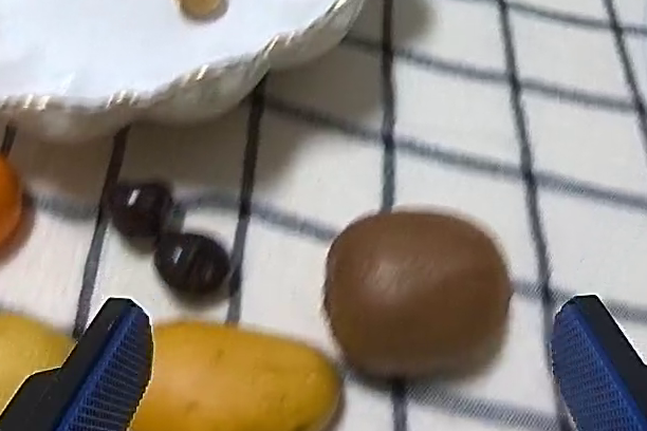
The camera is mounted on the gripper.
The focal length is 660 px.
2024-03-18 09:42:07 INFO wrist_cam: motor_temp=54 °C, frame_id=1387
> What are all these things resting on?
They are resting on a white cloth with a dark checked pattern.
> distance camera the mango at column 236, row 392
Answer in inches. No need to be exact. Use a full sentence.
Seen from the camera, the mango at column 236, row 392 lies at a depth of 7 inches.
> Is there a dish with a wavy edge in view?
Yes, at the top left.
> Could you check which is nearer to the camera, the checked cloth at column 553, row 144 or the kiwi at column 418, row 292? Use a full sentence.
Checking the checked cloth at column 553, row 144 against the kiwi at column 418, row 292, the one with less depth is the kiwi.
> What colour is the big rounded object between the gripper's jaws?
It is brown.
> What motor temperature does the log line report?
54 °C
